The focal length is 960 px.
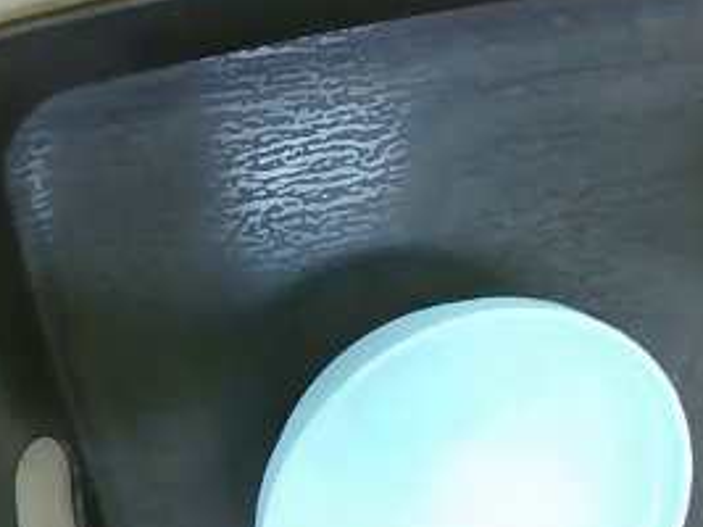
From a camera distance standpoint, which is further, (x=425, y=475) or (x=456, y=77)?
(x=456, y=77)

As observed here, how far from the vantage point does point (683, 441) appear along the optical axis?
9.09 inches

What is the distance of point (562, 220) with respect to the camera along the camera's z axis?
26.8 cm

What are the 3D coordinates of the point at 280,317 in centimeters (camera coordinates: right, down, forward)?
(-1.9, 1.4, 25.3)

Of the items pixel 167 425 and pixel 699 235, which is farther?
pixel 699 235

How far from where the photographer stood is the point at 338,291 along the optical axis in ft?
0.837

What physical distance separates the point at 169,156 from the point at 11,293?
5.2 cm

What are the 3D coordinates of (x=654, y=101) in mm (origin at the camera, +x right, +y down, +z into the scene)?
(88, -48, 267)

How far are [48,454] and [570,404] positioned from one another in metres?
0.138

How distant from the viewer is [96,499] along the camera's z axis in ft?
0.822

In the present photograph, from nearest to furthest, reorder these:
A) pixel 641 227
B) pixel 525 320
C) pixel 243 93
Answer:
1. pixel 525 320
2. pixel 243 93
3. pixel 641 227

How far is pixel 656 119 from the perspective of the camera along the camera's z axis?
0.883 ft

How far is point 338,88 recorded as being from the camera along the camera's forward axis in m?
0.243

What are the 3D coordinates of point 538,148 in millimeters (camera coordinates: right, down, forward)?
(52, -32, 261)

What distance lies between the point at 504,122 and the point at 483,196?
21 millimetres

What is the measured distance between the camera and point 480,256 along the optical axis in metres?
0.263

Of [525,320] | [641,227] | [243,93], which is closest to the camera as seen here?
[525,320]

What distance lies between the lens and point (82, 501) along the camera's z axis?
9.73 inches

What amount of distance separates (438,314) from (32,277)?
102 mm

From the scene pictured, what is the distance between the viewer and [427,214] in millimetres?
257

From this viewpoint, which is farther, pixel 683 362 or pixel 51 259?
pixel 683 362

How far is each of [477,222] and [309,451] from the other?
0.290 feet

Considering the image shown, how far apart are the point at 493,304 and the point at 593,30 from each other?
0.094m
